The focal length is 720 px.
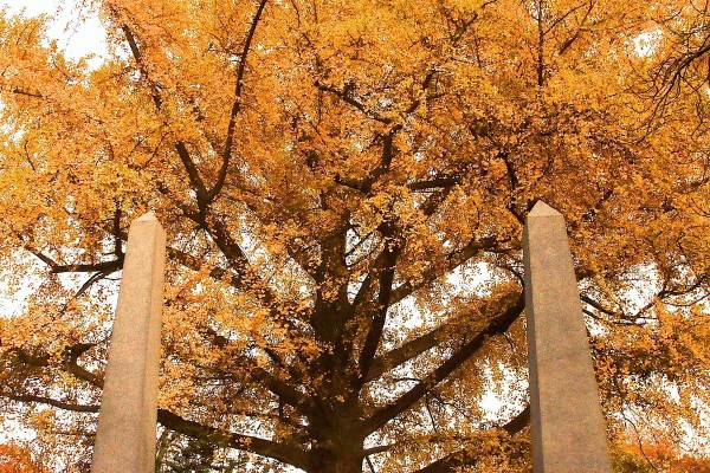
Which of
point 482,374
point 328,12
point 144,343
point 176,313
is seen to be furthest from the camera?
point 482,374

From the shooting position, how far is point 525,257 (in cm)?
571

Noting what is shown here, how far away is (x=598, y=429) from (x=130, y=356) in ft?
11.5

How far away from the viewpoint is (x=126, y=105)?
11086 mm

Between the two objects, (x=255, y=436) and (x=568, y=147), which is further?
(x=255, y=436)

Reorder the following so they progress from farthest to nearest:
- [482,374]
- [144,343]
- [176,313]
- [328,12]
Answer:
[482,374] > [328,12] > [176,313] > [144,343]

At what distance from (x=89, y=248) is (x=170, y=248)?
131 cm

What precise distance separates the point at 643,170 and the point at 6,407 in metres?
11.3

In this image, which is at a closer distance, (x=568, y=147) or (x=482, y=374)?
(x=568, y=147)

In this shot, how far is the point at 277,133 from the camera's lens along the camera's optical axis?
11.8m

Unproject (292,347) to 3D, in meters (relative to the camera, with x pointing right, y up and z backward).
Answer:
(-0.89, -1.58, -10.23)

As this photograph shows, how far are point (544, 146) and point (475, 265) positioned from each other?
14.8 feet

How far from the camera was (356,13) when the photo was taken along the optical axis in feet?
34.9

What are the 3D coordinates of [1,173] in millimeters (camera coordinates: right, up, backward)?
(-5074, 909, -10289)

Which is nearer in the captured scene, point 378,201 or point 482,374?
point 378,201

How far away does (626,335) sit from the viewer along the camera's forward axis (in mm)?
9727

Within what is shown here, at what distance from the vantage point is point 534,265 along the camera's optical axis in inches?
216

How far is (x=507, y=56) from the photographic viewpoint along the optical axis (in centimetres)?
1043

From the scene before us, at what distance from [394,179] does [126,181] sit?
393 cm

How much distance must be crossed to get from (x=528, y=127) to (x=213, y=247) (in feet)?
21.6

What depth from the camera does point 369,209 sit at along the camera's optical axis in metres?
9.72

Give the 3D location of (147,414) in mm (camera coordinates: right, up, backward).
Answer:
(-1590, -1364, -5484)

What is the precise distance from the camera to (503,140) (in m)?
9.76
